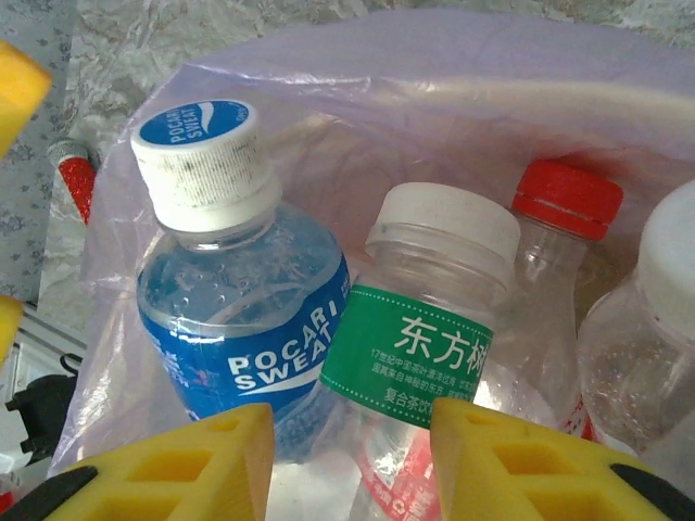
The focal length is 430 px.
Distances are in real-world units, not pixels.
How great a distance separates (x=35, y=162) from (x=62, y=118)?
0.093 metres

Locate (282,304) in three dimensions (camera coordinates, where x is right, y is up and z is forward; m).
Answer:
(-0.017, -0.011, 0.109)

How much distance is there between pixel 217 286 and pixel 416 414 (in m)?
0.058

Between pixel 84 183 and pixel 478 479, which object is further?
pixel 84 183

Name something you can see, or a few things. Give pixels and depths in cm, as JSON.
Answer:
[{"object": "blue-labelled Pocari Sweat bottle", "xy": [244, 315], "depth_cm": 10.7}, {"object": "green-labelled bottle", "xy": [418, 347], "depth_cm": 9.9}]

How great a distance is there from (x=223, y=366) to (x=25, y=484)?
82.7 centimetres

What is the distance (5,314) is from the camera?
0.352 feet

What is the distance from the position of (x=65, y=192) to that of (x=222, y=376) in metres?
0.699

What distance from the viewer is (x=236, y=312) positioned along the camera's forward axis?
107mm

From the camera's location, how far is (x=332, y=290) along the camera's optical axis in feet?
0.388

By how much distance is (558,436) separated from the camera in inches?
2.80

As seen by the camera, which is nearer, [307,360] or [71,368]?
[307,360]

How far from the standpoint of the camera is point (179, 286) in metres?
0.111

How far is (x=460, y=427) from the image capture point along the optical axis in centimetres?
7.5

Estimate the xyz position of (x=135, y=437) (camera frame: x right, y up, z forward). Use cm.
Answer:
(-8.3, -6.9, 16.3)

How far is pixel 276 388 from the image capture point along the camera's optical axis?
11.7 cm

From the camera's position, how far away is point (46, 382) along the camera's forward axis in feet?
1.562
